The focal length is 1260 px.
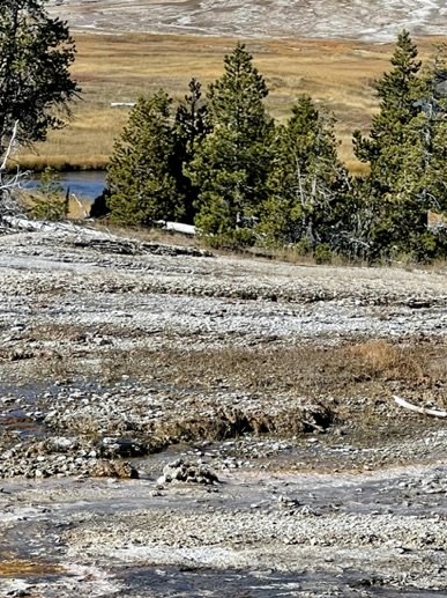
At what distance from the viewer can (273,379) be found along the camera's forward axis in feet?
62.0

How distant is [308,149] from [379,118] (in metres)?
7.02

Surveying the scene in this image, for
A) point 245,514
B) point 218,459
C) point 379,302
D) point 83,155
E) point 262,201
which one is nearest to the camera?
point 245,514

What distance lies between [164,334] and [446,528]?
10061 millimetres

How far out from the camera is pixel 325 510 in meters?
13.2

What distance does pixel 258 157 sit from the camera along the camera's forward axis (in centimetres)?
4357

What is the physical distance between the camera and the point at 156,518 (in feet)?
41.5

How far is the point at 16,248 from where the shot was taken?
30978 millimetres

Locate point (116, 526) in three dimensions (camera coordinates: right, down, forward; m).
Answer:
(-1.04, 2.19, 12.37)

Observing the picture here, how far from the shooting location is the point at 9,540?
39.1 feet

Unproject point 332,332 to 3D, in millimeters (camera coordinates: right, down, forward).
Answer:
(1934, 591, 22675)

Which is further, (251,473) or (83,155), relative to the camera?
(83,155)

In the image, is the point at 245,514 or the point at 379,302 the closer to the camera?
the point at 245,514

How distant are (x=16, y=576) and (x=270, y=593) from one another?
2.16 meters

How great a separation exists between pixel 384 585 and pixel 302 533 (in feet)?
5.33

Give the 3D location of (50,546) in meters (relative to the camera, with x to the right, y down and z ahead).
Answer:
(-1.59, 2.26, 11.74)

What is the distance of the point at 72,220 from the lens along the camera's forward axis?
3992cm

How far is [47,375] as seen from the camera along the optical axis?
754 inches

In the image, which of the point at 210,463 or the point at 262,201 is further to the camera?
the point at 262,201

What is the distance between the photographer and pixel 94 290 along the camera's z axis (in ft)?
84.1

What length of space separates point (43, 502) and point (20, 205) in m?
29.2

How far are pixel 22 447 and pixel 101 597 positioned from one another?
542cm

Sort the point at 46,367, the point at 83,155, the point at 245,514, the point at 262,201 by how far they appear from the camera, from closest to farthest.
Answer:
the point at 245,514
the point at 46,367
the point at 262,201
the point at 83,155
